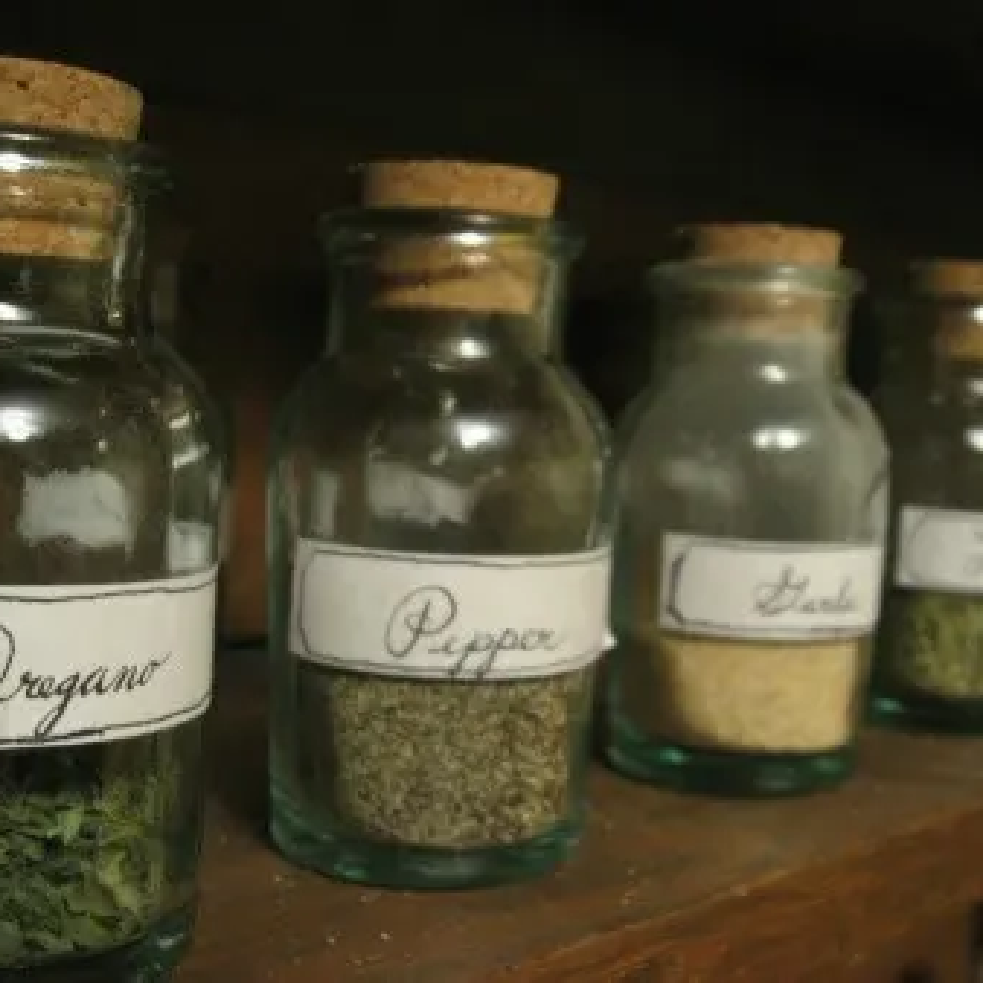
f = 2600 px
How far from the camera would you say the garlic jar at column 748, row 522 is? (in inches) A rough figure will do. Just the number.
18
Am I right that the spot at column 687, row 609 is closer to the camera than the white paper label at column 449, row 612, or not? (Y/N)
N.
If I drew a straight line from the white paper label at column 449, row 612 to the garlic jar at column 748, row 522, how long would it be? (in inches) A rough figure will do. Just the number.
4
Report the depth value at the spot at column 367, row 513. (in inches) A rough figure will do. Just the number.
16
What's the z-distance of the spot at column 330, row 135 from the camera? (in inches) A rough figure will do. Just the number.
21
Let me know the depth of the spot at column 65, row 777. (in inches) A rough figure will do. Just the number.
14
